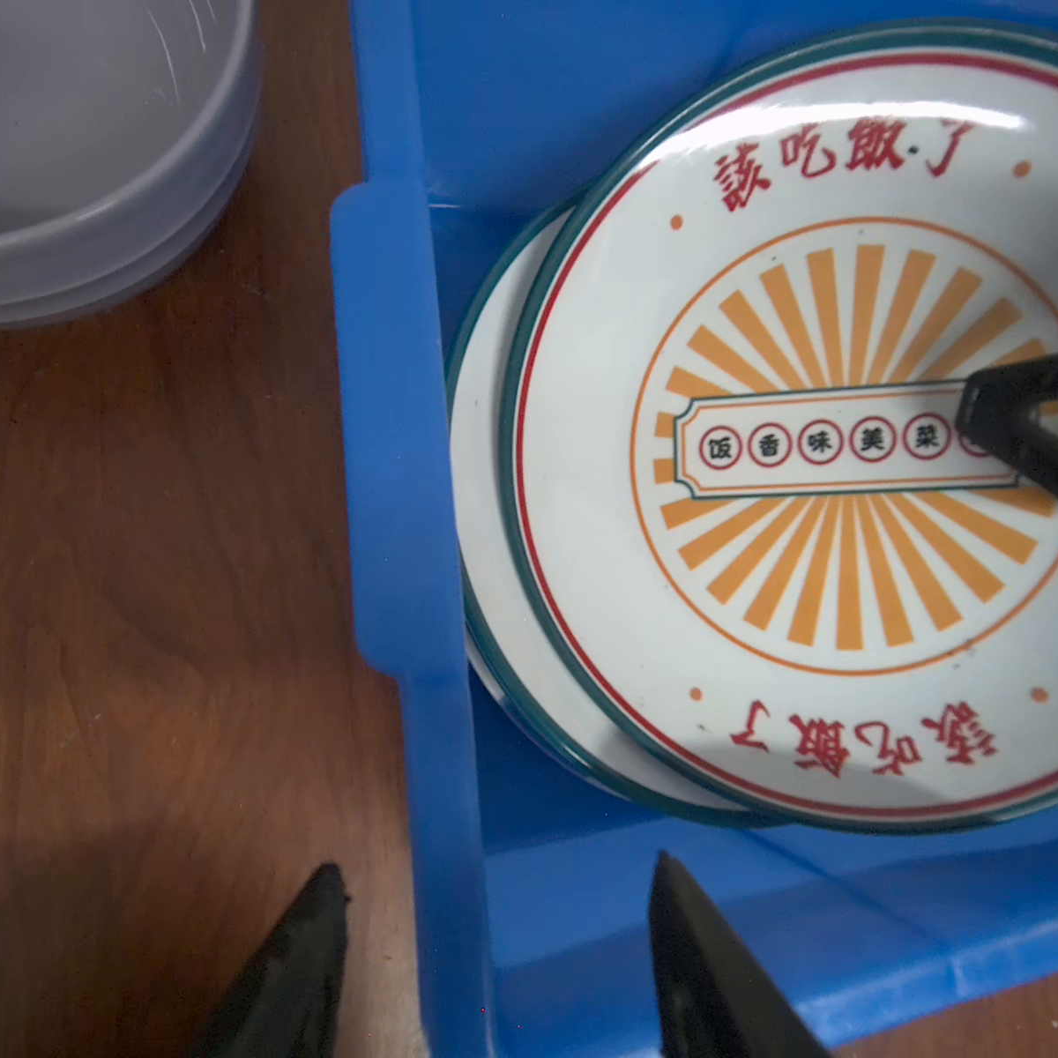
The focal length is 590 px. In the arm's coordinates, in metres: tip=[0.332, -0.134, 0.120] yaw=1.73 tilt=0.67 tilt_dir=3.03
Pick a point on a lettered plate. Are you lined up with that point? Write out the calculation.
Lettered plate: pixel (837, 614)
Spot straight below the gripper: (483, 868)
Gap right in the image ≈ 0.109 m
Gap up in the image ≈ 0.046 m
Image right, in the arm's axes = (cos(yaw), sin(yaw)) = (cos(1.73), sin(1.73)) = (-0.159, 0.987)
Image up, in the arm's axes = (-sin(yaw), cos(yaw)) = (-0.987, -0.159)
Move = gap right × image right + gap up × image up = 0.109 × (-0.159, 0.987) + 0.046 × (-0.987, -0.159) = (-0.063, 0.100) m
Goal = tip + move = (0.332, -0.134) + (-0.063, 0.100) = (0.269, -0.034) m
Distance to move = √((-0.063)² + 0.100²) = 0.118 m
Lined up (within 0.02 m)? 0.118 ≥ 0.02, so no
